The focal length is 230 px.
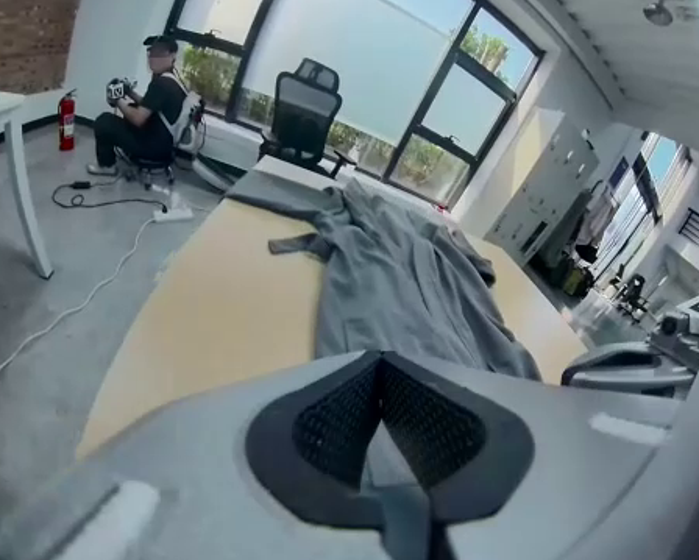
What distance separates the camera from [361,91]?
1.72m

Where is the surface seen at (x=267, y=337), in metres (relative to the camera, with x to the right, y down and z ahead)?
(-0.087, 0.063, 0.250)

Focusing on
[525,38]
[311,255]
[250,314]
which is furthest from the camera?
[525,38]

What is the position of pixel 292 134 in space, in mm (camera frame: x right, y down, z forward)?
(-427, -1005, 1451)

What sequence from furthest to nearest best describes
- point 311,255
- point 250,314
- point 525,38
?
point 525,38
point 311,255
point 250,314

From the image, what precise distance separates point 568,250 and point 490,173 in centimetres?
165.1

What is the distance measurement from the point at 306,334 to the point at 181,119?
1715 mm

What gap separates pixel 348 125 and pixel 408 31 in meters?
1.05

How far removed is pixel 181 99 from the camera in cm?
105.2

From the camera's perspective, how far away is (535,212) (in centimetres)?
180.3

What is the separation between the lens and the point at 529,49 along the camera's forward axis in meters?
1.25

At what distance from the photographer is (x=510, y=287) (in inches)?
24.80

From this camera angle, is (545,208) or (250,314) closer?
(250,314)

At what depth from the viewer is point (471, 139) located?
2.00m

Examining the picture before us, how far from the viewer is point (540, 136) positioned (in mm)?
1390

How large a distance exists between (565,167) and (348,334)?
8.331 ft

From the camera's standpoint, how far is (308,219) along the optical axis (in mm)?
445

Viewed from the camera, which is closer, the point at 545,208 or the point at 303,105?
the point at 303,105

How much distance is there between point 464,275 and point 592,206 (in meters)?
3.23

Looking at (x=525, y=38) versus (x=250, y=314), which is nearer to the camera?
(x=250, y=314)

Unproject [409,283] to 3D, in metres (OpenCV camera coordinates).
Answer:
(0.105, 0.007, 0.407)

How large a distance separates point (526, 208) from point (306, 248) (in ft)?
7.50

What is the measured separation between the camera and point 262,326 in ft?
0.84
